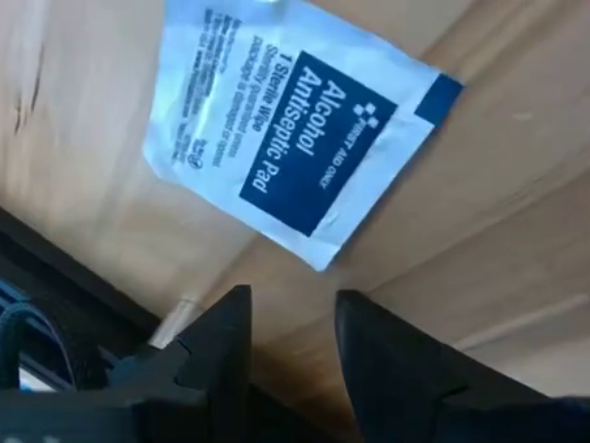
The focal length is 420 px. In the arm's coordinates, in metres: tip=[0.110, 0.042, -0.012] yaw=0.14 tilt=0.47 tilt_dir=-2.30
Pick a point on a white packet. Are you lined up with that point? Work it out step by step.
White packet: pixel (300, 110)
Going straight down, the gripper lands at: (303, 309)
Offset right in the image ≈ -0.002 m
Offset up in the image ≈ 0.055 m
Image right, in the arm's axes = (cos(yaw), sin(yaw)) = (cos(0.14), sin(0.14)) = (0.990, 0.140)
Image up, in the arm's axes = (-sin(yaw), cos(yaw)) = (-0.140, 0.990)
Move = offset right × image right + offset up × image up = -0.002 × (0.990, 0.140) + 0.055 × (-0.140, 0.990) = (-0.010, 0.054) m
Goal = tip + move = (0.110, 0.042) + (-0.010, 0.054) = (0.100, 0.096) m
Length of the move = √((-0.010)² + 0.054²) = 0.055 m
Lined up (within 0.02 m)? 0.055 ≥ 0.02, so no
